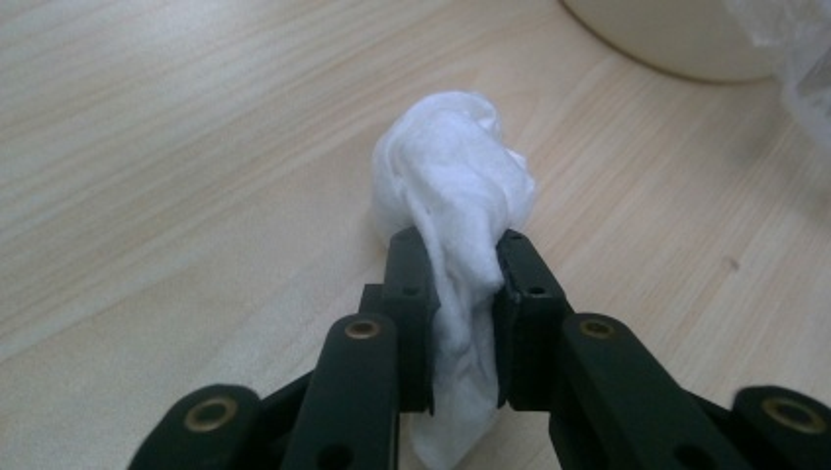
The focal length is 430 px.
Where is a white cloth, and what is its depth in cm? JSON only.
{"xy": [453, 183], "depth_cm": 9.2}
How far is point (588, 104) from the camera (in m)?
0.160
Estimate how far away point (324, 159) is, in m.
0.131
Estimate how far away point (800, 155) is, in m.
0.165
